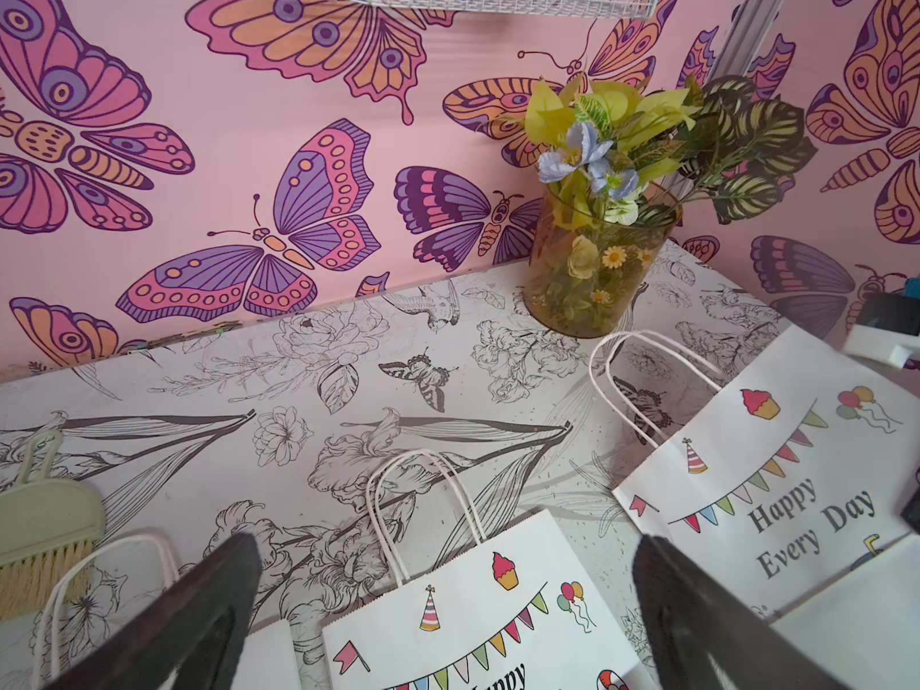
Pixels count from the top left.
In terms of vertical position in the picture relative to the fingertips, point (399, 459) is further up.
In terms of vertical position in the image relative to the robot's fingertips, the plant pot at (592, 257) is further up.
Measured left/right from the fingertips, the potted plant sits 6.6 in to the right.
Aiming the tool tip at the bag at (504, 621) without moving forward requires 1.6 in to the right and 8.7 in down.
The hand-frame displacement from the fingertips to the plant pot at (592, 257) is 6.5 in to the right, 1.4 in down and 14.8 in forward.
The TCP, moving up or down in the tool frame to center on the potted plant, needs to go 3.2 in up.
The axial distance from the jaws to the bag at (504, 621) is 4.2 in.
